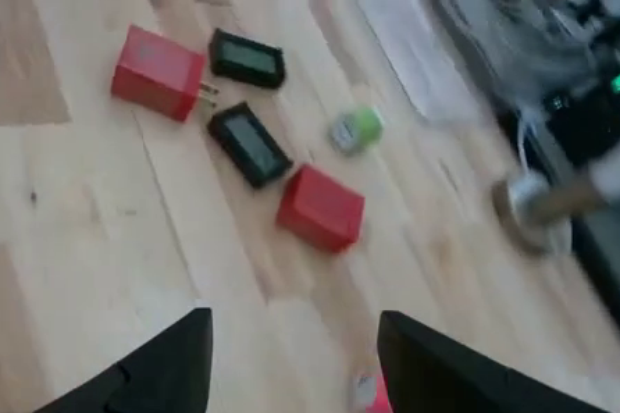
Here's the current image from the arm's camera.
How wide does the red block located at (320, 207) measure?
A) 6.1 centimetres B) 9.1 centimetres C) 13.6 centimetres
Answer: A) 6.1 centimetres
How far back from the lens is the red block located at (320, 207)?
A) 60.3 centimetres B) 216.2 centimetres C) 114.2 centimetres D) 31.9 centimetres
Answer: D) 31.9 centimetres
